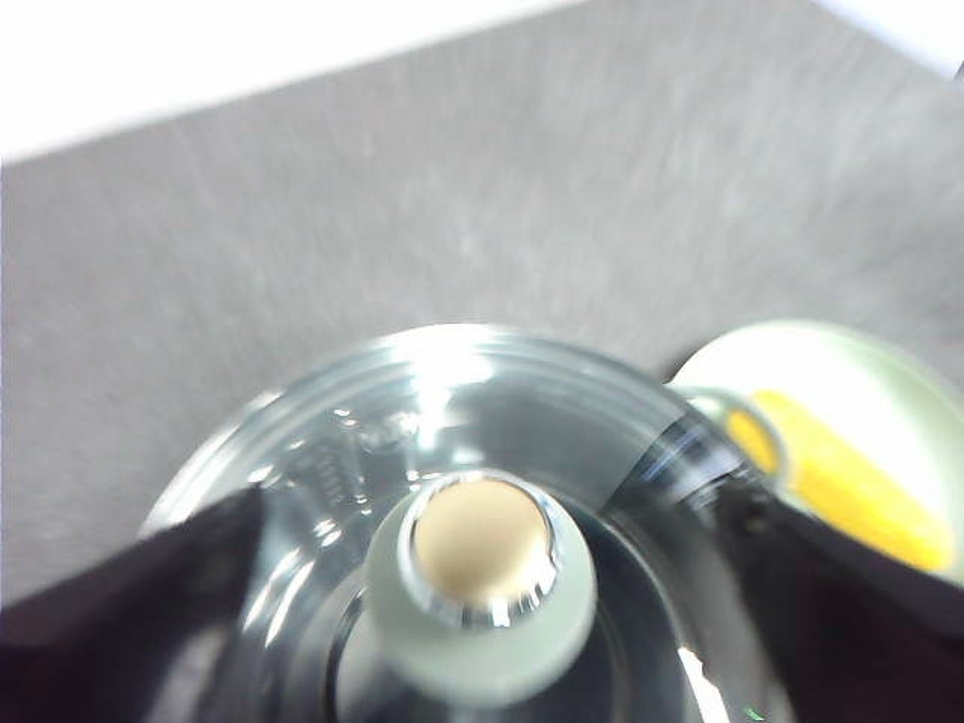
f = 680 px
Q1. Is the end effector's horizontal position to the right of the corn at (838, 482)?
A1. No

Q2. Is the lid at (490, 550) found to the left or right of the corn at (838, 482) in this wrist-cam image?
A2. left

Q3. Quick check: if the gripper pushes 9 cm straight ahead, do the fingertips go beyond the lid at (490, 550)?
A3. Yes

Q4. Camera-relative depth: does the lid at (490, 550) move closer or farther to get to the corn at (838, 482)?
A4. farther

